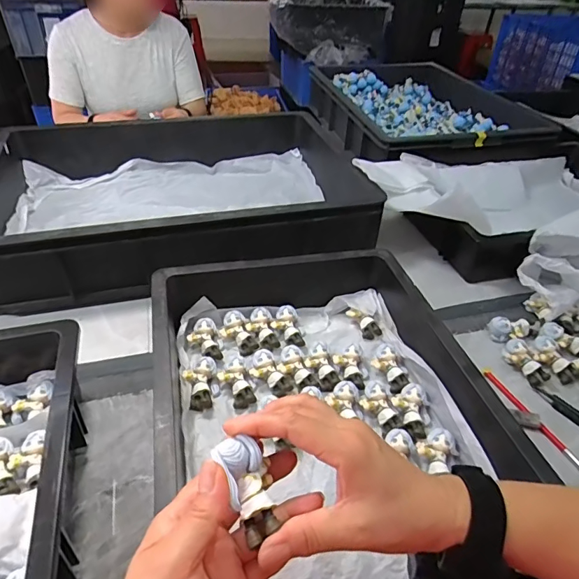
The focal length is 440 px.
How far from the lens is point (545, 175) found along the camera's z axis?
0.827 m

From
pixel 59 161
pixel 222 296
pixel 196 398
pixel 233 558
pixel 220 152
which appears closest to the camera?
pixel 233 558

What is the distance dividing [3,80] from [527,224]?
215.4cm

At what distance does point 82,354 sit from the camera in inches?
21.41

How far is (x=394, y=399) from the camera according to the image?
495mm

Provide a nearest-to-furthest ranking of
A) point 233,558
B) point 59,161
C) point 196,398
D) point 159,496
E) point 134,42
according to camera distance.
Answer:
1. point 233,558
2. point 159,496
3. point 196,398
4. point 59,161
5. point 134,42

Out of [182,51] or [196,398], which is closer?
[196,398]

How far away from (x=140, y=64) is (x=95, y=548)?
3.690ft

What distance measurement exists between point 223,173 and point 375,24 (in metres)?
1.279

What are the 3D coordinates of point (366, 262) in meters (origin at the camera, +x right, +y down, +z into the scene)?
(0.103, -0.036, 0.587)

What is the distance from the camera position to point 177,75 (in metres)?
1.178

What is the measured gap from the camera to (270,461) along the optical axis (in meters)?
0.288

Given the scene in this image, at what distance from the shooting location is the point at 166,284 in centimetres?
50.8

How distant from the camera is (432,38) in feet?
7.411

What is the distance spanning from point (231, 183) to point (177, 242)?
0.310m

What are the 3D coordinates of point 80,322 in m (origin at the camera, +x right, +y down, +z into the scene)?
(-0.281, 0.044, 0.589)

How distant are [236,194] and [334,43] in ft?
4.253

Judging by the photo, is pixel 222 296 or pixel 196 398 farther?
pixel 222 296

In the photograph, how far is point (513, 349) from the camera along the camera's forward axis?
1.818 ft

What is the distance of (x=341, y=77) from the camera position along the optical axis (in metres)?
1.141

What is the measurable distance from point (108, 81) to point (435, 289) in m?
0.977

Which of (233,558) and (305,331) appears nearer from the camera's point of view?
(233,558)

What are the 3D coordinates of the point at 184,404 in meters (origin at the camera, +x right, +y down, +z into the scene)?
(-0.110, 0.120, 0.456)
